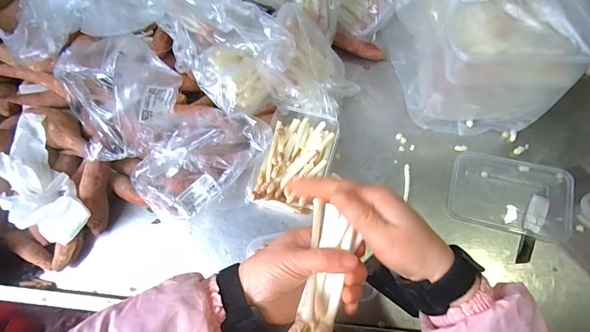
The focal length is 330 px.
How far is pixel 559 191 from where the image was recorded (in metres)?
0.497

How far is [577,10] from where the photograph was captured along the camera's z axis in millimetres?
399

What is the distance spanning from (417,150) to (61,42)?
54.4 cm

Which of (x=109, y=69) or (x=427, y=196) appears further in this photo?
(x=427, y=196)

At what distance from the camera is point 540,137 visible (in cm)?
52.6

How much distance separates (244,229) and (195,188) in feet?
0.334

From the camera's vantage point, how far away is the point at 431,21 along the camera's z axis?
17.22 inches

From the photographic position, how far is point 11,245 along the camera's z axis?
0.483 meters

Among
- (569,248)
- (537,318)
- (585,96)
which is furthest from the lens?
(585,96)

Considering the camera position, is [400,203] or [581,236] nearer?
[400,203]

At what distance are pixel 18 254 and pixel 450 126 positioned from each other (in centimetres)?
69.9

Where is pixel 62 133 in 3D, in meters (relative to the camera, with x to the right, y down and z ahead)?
(-0.357, -0.050, 0.505)

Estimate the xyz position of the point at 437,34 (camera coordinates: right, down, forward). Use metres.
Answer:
(0.187, -0.173, 0.435)

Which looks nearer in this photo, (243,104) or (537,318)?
(537,318)

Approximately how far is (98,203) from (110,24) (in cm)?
25.8

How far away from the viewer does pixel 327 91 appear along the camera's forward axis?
50.6 centimetres

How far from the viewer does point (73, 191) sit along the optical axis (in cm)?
49.0

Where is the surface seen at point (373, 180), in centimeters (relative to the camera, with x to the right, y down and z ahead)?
(12.7, 2.3, 52.9)

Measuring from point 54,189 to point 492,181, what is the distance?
66.4 centimetres

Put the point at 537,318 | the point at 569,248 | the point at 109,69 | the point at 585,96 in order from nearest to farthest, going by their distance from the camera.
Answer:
the point at 537,318, the point at 109,69, the point at 569,248, the point at 585,96

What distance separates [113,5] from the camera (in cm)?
44.4

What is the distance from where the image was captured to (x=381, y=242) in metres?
0.255

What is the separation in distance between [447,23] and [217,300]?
1.358 feet
